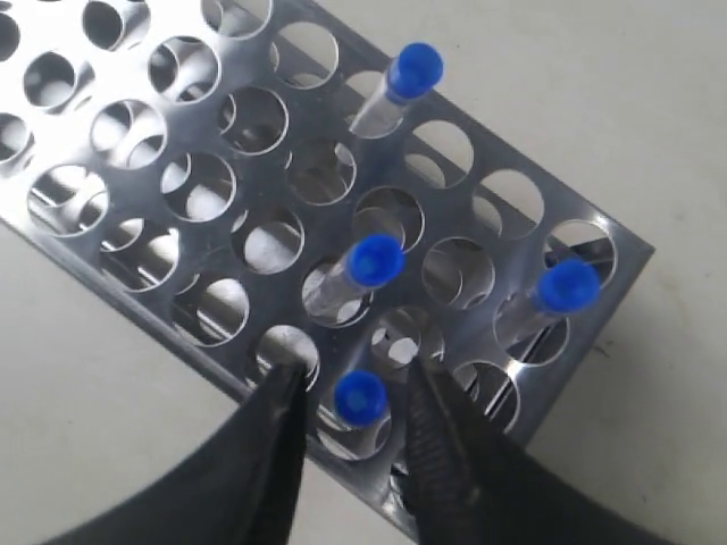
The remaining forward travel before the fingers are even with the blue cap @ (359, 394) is 1.0 inches.
